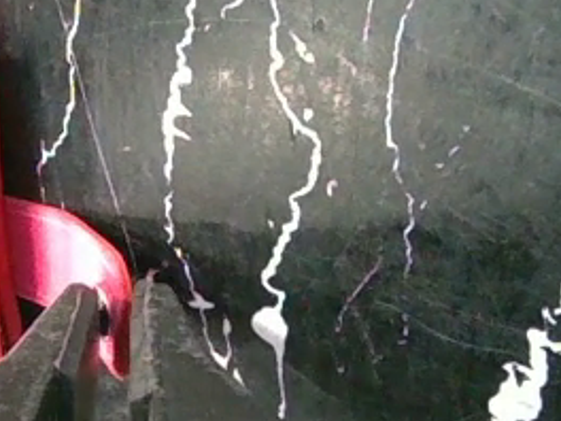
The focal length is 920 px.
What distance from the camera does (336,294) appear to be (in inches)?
5.51

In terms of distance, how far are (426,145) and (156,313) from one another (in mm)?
42

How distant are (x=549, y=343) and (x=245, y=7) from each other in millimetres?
62

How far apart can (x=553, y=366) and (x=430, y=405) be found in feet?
0.07

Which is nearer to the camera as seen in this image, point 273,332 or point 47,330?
point 47,330

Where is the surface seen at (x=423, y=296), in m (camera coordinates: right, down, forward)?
(0.019, 0.012, 0.131)

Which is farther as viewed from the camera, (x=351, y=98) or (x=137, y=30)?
(x=137, y=30)

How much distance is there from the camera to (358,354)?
140 mm

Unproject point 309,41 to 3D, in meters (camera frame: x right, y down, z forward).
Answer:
(0.004, -0.024, 0.131)

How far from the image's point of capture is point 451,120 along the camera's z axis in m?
0.12

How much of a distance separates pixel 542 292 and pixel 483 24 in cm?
3.4

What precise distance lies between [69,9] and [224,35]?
3.6 centimetres

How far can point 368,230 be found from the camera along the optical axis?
13.3cm

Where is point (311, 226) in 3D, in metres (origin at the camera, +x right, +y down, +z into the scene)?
(0.004, 0.002, 0.140)

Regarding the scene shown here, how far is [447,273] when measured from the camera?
0.13 meters

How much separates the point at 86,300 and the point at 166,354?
31 mm

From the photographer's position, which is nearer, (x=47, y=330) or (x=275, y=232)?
(x=47, y=330)

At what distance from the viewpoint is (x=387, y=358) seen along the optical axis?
137 mm

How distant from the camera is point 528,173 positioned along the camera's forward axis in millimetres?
117

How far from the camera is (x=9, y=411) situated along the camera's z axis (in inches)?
3.41

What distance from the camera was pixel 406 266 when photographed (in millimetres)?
131
